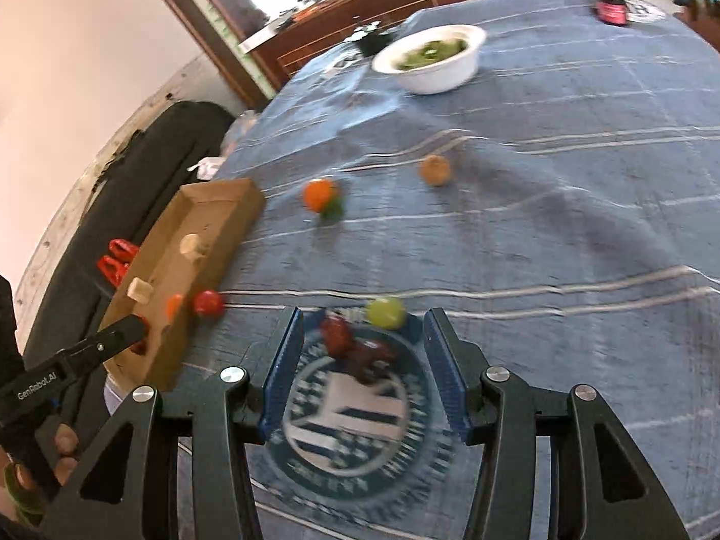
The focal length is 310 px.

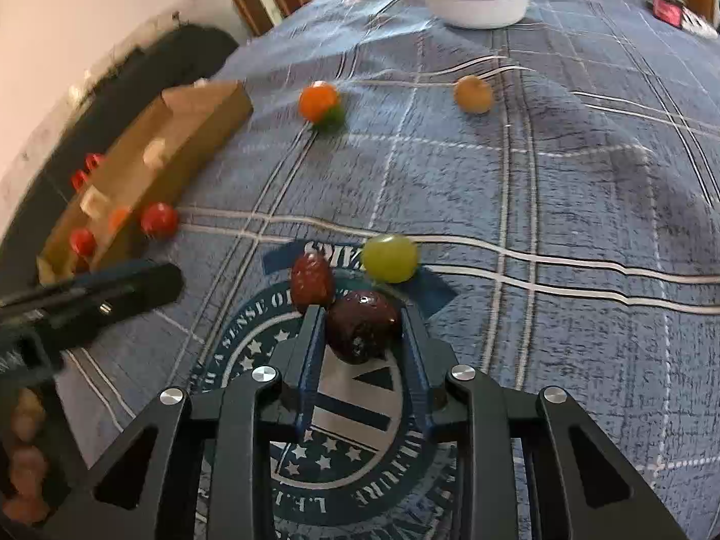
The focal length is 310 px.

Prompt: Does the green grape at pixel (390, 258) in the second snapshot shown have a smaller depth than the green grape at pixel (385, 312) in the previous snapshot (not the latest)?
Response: Yes

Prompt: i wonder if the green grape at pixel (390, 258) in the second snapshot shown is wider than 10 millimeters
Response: Yes

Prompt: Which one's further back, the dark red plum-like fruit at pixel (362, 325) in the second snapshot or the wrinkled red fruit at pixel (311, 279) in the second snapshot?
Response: The wrinkled red fruit

